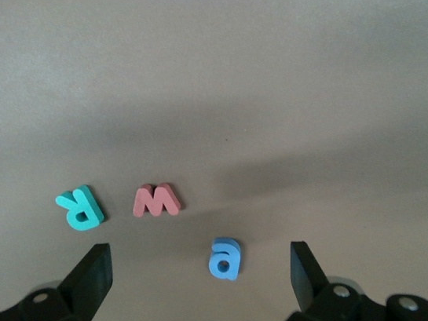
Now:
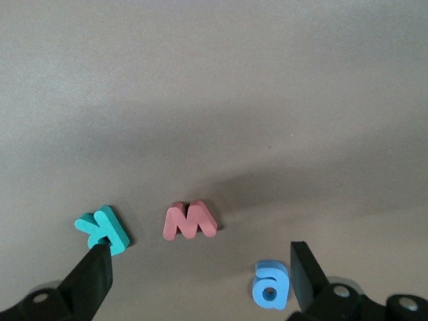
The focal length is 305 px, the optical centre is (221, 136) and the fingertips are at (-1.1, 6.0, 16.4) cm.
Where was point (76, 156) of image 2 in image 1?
[59, 141]
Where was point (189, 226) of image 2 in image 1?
[156, 205]
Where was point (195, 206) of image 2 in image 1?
[162, 188]
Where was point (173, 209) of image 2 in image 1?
[142, 190]
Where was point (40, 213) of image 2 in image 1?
[25, 190]
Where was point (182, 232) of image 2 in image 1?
[149, 210]
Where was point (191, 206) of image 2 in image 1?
[157, 188]
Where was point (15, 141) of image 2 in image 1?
[4, 125]
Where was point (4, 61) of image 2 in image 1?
out of view
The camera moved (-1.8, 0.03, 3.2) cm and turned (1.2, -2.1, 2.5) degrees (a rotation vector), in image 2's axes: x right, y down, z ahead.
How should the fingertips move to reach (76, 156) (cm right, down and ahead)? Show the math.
Match in image 1: (59, 141)
Lens distortion: small
Without the rotation = (59, 141) rotated by (-1.2, 2.1, -2.5) degrees = (73, 154)
Shift in x = 73 - 76 = -3 px, too small to triangulate
Depth ≈ 20.2 cm
Right of the camera = (x - centre x) · depth / focal length = (76 - 221) · 20.2 / 305 = -9.6 cm
Down from the camera = (y - centre y) · depth / focal length = (156 - 136) · 20.2 / 305 = 1.3 cm
Offset = (right, down, depth) - fingertips = (-9.6, 1.3, 20.2) - (-1.1, 6.0, 16.4) = (-8.5, -4.7, 3.8) cm
Between the fingers? no
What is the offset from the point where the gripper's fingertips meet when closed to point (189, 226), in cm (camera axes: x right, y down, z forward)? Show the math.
Match in image 1: (156, 205)
Lens distortion: small
Without the rotation = (156, 205) rotated by (-1.2, 2.1, -2.5) degrees = (170, 214)
Shift in x = 170 - 189 = -19 px
Pixels from centre = 170 - 221 = -51 px
Depth = (focal length · move right - pixels from centre · move ahead) / shift = (305 · (-1.8) - (-51) · 3.2) / (-19) = (-549 - (-163.2)) / (-19) = -385.8 / (-19) = 20.3 cm
Right of the camera = (x - centre x) · depth / focal length = (189 - 221) · 20.3 / 305 = -2.1 cm
Down from the camera = (y - centre y) · depth / focal length = (226 - 136) · 20.3 / 305 = 6.0 cm
Offset = (right, down, depth) - fingertips = (-2.1, 6.0, 20.3) - (-1.1, 6.0, 16.4) = (-1.0, 0.0, 3.9) cm
Between the fingers? no
